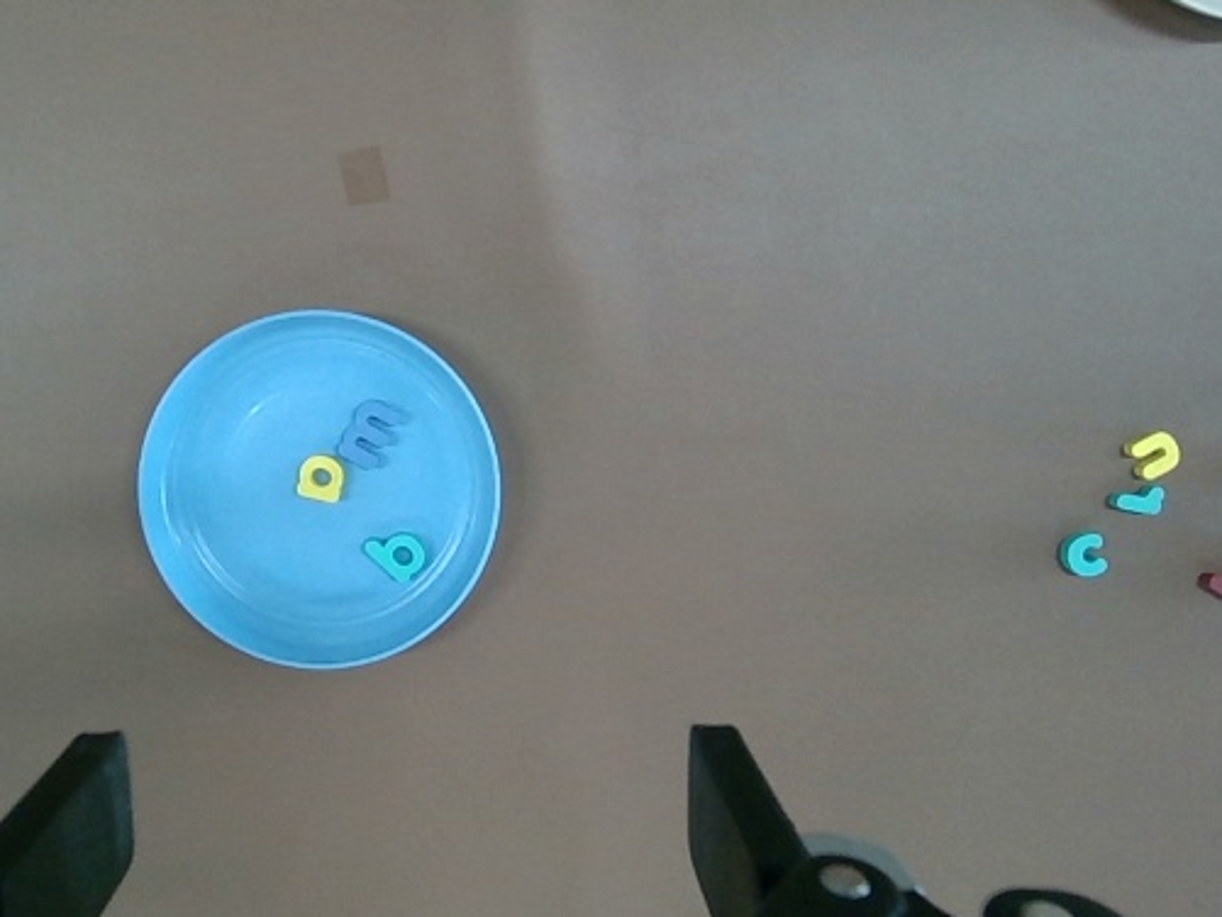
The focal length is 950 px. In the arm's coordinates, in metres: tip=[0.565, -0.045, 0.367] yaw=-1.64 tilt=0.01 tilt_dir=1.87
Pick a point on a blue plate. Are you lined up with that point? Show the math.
Blue plate: at (306, 579)
Where the gripper would land: (462, 440)
Offset right in the picture ≈ -0.092 m
Offset up in the picture ≈ -0.080 m
Picture right, in the arm's axes = (cos(yaw), sin(yaw)) = (cos(-1.64), sin(-1.64)) = (-0.069, -0.998)
Picture up, in the arm's axes = (-sin(yaw), cos(yaw)) = (0.998, -0.069)
Move = offset right × picture right + offset up × picture up = -0.092 × (-0.069, -0.998) + (-0.080) × (0.998, -0.069) = (-0.073, 0.097) m
New position = tip + move = (0.565, -0.045) + (-0.073, 0.097) = (0.492, 0.052) m
Length of the move = √((-0.073)² + 0.097²) = 0.121 m
Lined up (within 0.02 m)? 0.121 ≥ 0.02, so no
